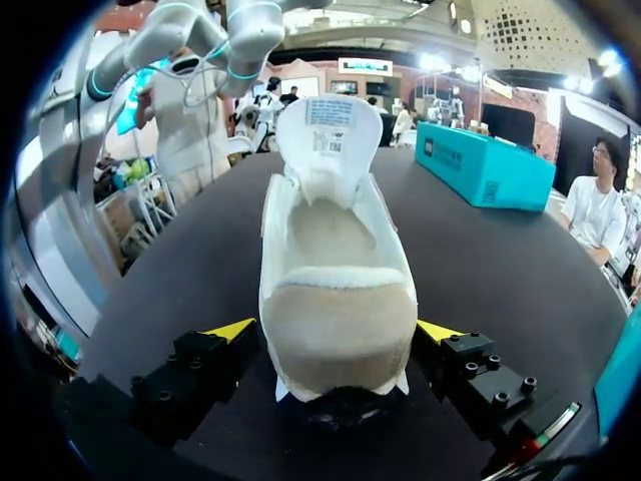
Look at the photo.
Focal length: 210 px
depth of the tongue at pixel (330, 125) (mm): 133
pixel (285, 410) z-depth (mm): 114
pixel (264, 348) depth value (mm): 156
